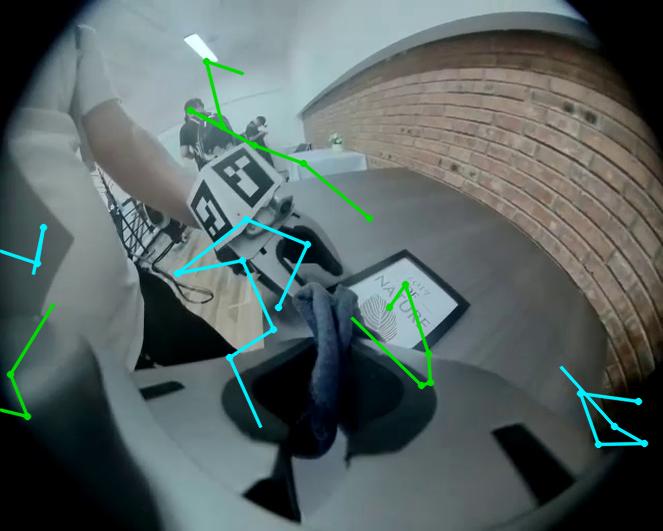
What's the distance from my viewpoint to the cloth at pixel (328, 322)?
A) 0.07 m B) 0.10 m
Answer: B
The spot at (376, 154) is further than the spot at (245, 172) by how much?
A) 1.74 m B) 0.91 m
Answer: B
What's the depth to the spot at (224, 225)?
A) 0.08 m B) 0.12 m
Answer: B
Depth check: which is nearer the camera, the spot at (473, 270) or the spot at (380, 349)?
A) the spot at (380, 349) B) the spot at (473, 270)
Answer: A
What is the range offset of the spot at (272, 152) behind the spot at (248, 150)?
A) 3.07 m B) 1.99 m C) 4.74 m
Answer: A
